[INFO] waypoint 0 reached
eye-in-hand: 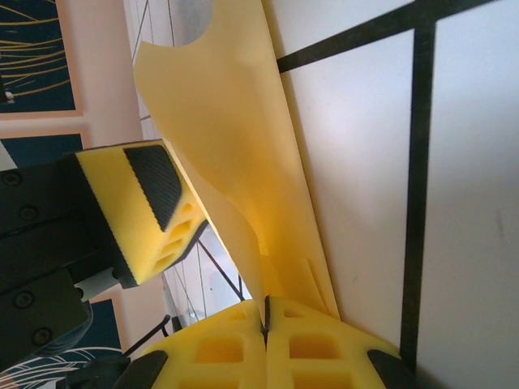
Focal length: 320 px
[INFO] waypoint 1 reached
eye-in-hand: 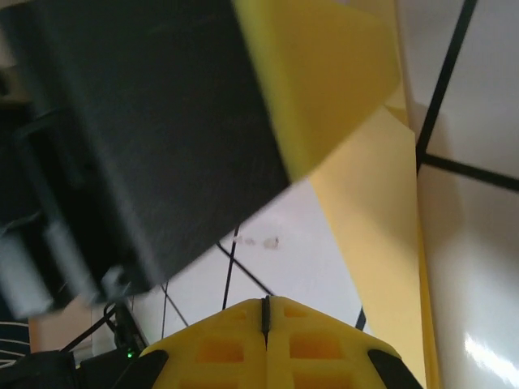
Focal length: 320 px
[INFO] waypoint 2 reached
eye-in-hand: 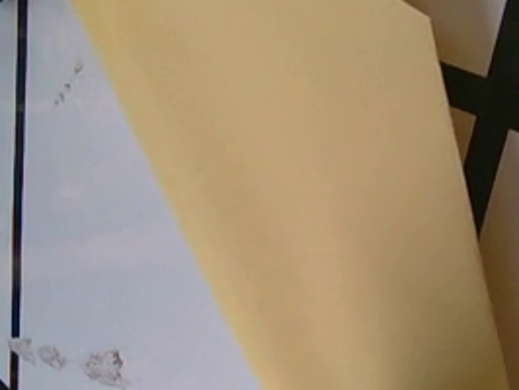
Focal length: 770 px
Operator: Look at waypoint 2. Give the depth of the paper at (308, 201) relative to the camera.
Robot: It's about 93 millimetres away.
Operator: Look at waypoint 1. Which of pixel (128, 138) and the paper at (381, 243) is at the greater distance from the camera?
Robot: the paper at (381, 243)
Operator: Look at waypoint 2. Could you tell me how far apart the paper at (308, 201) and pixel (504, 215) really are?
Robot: Estimated: 25 millimetres.
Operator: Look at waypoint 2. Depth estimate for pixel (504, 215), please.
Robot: About 76 millimetres from the camera.
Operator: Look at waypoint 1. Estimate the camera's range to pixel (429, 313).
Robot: 116 millimetres or so.
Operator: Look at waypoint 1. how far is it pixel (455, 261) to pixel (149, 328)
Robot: They're about 362 millimetres apart.
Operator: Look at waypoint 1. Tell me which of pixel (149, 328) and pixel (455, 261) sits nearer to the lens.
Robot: Looks like pixel (455, 261).
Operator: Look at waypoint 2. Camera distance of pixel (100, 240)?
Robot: That's 139 millimetres.
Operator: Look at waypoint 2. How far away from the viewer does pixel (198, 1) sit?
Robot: I'd say 103 millimetres.
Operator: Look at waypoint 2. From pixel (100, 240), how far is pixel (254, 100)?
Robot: That's roughly 53 millimetres.
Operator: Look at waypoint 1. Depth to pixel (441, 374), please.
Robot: I'd estimate 115 millimetres.
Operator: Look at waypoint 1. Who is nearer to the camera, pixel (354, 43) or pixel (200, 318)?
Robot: Pixel (354, 43) is closest.
